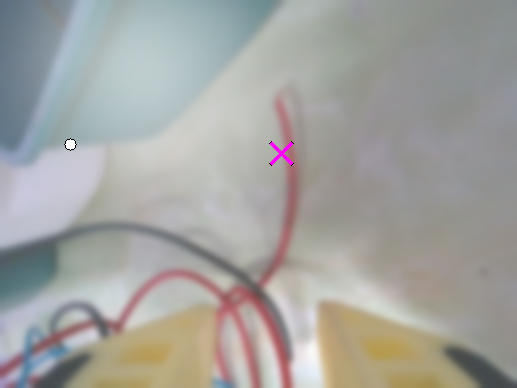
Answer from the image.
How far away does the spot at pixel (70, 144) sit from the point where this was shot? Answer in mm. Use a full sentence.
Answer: The distance between the camera and the spot at pixel (70, 144) comes out to 116 millimeters.
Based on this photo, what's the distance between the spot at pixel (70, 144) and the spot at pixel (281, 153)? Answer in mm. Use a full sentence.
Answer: Measured in 3D, the distance from the spot at pixel (70, 144) to the spot at pixel (281, 153) is 78 millimeters.
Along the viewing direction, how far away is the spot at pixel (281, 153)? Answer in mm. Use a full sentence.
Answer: The z-distance from the camera to the spot at pixel (281, 153) is 119 millimeters.
